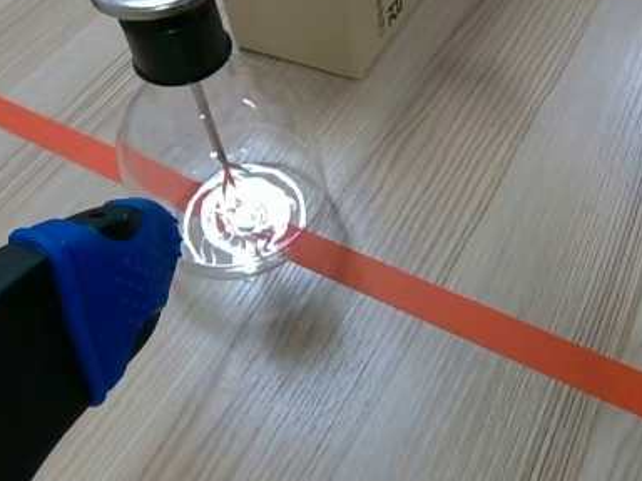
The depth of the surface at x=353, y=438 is 290 millimeters.
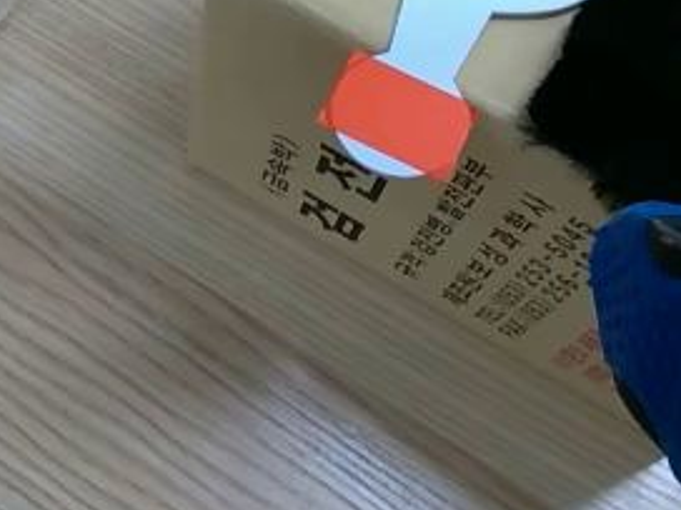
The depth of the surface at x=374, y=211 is 272 millimeters.
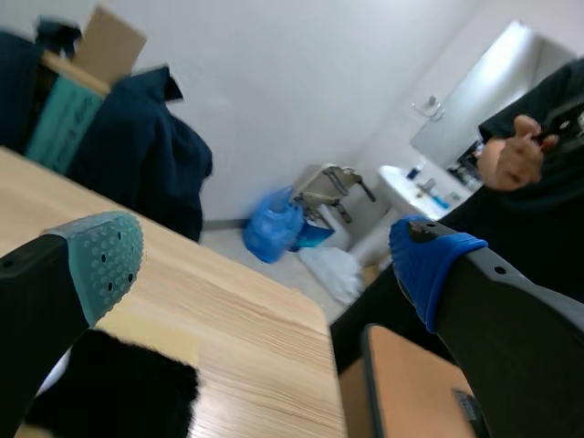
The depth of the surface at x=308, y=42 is 1441 millimeters.
